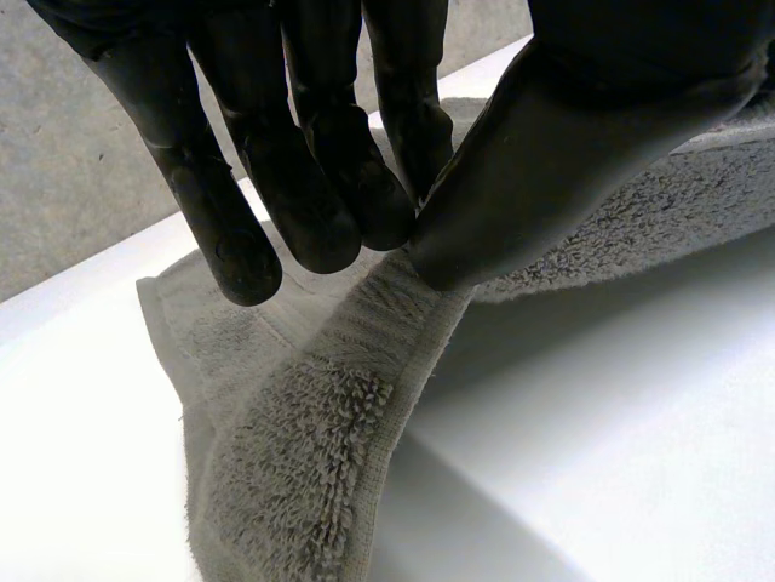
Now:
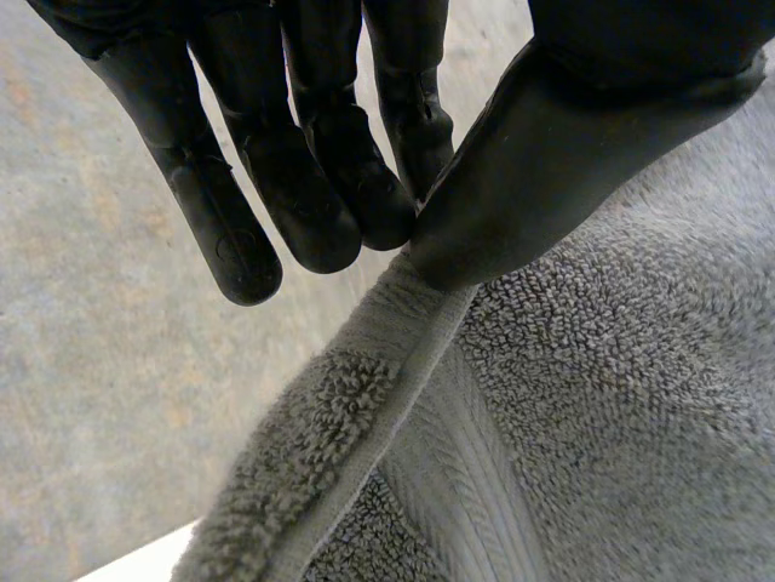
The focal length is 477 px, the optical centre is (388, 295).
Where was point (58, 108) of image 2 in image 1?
out of view
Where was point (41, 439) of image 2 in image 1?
out of view
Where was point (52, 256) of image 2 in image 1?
out of view
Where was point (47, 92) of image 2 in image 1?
out of view
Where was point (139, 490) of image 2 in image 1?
out of view
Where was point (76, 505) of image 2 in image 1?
out of view
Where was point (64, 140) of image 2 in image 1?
out of view
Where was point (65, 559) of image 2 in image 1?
out of view
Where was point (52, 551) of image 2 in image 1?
out of view
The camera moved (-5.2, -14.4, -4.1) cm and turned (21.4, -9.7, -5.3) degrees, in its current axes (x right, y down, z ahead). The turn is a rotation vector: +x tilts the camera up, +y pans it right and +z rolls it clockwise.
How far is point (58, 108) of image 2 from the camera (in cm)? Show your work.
In image 1: out of view, so can't triangulate
Estimated depth ≈ 58.3 cm
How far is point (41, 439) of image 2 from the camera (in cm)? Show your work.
In image 1: out of view, so can't triangulate
Estimated depth ≈ 58.4 cm
